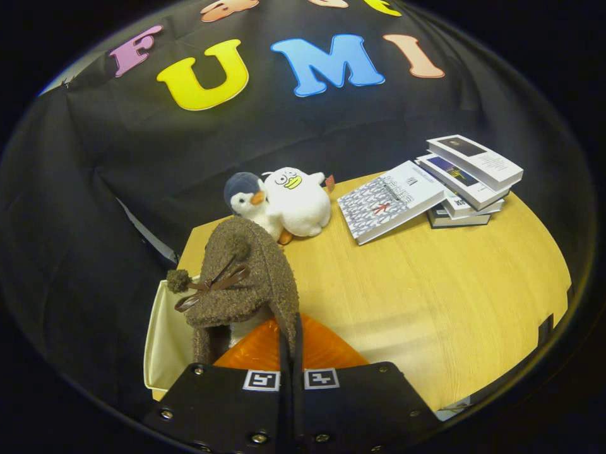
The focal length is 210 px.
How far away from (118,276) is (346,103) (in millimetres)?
1142

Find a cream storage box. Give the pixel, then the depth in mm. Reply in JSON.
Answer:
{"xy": [165, 340], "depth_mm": 241}

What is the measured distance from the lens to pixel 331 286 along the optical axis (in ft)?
1.339

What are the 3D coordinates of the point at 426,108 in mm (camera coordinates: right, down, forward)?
(508, -556, 587)

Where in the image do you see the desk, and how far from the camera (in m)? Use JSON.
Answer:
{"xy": [418, 296], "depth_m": 0.326}

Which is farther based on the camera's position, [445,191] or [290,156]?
[290,156]

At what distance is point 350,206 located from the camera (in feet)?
1.719

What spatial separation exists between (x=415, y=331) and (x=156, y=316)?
0.450 m

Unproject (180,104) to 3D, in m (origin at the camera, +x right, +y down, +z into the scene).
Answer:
(-0.419, -0.509, 0.510)

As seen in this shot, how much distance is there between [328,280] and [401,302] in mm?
163

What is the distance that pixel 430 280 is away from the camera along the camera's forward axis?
1.111 feet

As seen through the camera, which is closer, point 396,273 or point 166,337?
point 166,337

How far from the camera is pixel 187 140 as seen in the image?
0.610 m

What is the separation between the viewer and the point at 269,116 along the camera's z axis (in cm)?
60.9

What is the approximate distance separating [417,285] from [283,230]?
354 mm

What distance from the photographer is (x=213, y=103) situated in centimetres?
54.3

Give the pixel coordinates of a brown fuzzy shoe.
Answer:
(243, 283)

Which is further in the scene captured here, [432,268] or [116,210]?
[116,210]

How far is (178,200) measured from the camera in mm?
760

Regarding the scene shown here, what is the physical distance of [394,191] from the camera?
466mm
